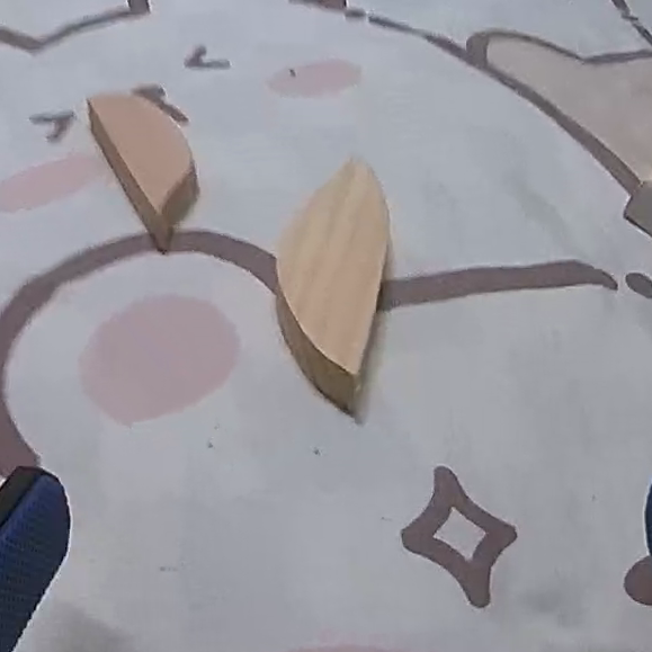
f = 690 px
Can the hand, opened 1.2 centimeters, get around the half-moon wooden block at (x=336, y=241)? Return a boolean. False
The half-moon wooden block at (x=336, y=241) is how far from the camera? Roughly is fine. 8 inches.
